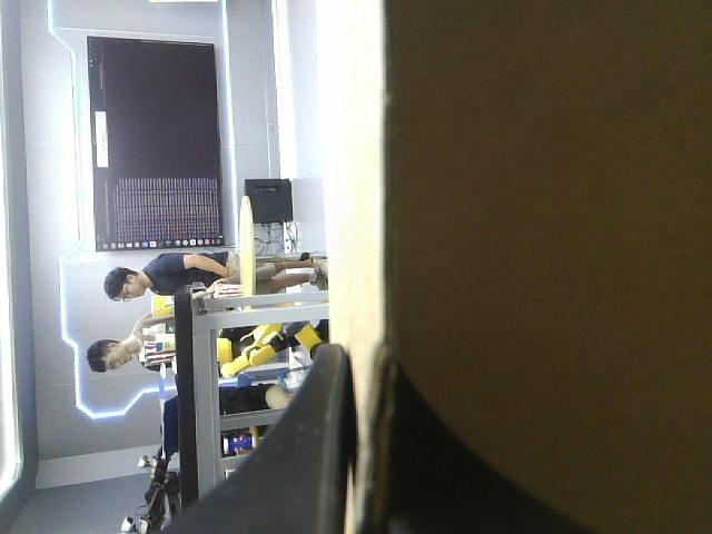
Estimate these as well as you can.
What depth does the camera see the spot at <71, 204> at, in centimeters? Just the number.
424.3
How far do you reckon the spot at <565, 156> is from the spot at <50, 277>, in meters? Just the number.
4.767
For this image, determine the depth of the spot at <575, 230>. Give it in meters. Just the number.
0.082
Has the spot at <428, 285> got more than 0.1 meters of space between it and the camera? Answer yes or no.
no
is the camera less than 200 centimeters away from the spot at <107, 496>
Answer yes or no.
no
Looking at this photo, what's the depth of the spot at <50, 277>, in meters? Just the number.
4.233
